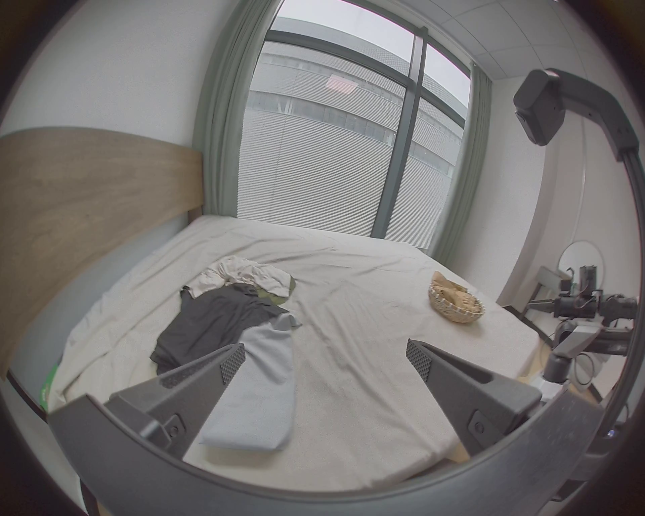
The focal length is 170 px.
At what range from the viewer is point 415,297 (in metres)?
0.717

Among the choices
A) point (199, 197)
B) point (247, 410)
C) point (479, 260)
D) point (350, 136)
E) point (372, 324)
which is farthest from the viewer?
point (479, 260)

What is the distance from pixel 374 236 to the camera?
1.736 metres

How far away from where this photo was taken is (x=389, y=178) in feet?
5.035

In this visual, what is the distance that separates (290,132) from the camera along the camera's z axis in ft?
3.966

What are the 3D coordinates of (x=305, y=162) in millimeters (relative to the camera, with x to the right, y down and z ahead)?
(-138, -797, 1340)

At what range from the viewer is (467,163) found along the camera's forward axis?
55.33 inches

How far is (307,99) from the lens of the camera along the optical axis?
1111 millimetres

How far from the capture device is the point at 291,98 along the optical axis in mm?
1085

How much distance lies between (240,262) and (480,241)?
2282 millimetres

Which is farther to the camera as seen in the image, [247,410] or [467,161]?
[467,161]

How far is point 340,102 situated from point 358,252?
1292 mm

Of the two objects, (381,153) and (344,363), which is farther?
(381,153)

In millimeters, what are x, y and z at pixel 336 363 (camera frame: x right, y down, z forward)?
(34, 250, 373)

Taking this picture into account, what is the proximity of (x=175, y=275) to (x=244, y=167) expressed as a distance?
3.564 feet

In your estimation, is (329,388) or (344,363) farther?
(344,363)

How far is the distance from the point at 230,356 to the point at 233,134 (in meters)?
1.392

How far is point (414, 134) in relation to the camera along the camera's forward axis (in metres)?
1.331

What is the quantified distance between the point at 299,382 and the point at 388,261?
0.927 metres

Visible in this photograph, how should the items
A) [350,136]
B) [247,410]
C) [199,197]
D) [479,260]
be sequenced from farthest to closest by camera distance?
[479,260]
[350,136]
[199,197]
[247,410]

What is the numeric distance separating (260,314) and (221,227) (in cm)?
80.4

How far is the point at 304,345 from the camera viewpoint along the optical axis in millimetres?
406

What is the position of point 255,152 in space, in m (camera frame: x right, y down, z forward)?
(-0.536, -0.847, 1.209)
